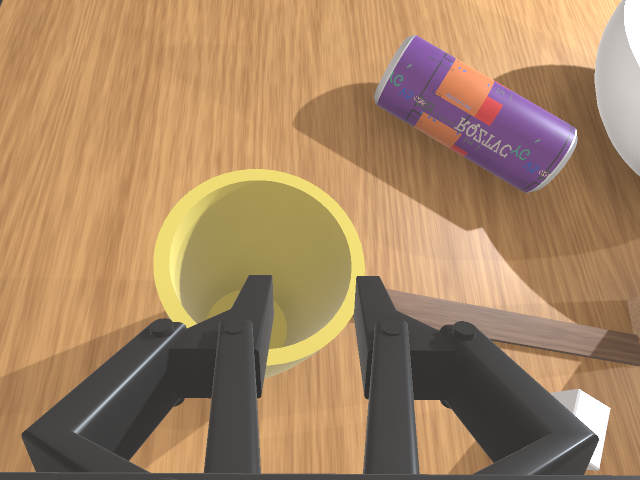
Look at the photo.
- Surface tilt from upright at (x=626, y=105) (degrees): 16
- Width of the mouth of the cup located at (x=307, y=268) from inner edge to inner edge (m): 0.06
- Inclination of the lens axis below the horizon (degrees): 63
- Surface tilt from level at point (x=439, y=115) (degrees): 73
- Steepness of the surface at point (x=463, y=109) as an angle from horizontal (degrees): 49
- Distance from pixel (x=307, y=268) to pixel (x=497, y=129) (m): 0.17
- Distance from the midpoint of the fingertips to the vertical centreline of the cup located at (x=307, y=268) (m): 0.02
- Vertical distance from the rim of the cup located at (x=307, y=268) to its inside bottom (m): 0.11
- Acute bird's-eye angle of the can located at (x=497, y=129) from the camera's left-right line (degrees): 29
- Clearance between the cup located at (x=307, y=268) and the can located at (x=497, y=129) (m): 0.15
